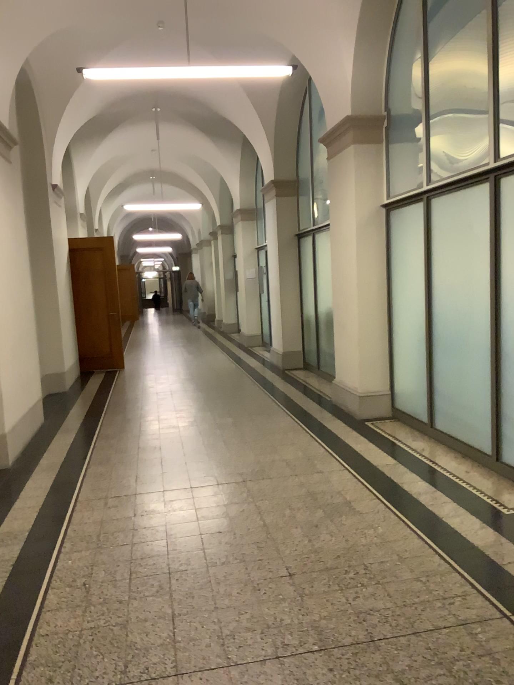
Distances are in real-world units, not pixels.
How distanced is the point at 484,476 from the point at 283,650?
228 cm

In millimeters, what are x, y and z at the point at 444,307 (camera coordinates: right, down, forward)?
(1575, -277, 4828)

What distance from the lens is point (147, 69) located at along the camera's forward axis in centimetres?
399

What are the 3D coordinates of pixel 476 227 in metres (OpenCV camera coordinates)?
(1.63, -0.85, 4.27)

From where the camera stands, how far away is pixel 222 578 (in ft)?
9.48

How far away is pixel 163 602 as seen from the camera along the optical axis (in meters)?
2.70

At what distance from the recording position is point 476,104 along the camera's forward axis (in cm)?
403

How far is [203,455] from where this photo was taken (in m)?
4.84

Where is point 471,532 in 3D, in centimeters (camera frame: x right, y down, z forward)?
(121, 109, 323)

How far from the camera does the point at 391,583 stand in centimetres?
277

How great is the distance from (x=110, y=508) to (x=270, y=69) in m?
3.31

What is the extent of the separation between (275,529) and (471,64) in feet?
11.3

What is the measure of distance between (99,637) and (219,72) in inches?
141

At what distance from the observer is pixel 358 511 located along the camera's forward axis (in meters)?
3.62

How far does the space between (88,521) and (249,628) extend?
1557mm

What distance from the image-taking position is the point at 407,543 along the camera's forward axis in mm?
3156

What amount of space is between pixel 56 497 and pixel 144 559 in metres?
1.22

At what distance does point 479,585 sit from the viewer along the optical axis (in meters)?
2.69
